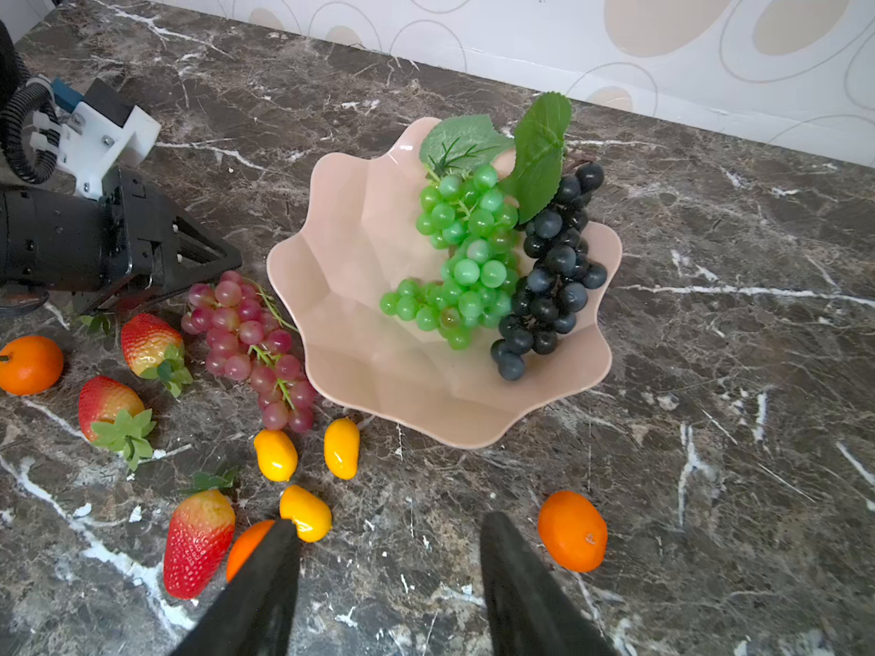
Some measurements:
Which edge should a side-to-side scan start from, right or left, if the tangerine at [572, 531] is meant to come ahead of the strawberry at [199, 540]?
right
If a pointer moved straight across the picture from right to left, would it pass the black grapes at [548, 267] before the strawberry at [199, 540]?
yes
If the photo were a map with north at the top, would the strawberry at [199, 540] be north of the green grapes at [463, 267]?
no
